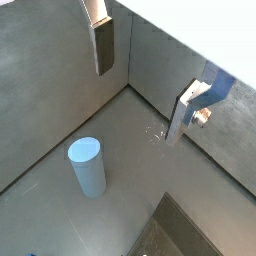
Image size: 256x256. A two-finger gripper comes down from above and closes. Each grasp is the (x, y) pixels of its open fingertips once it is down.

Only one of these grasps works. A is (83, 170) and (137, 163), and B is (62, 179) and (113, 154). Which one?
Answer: B

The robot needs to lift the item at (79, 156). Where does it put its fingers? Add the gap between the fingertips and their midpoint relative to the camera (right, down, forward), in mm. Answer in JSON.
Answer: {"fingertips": [[61, 166], [115, 161]], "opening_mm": 79, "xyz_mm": [-54, 39, 234]}

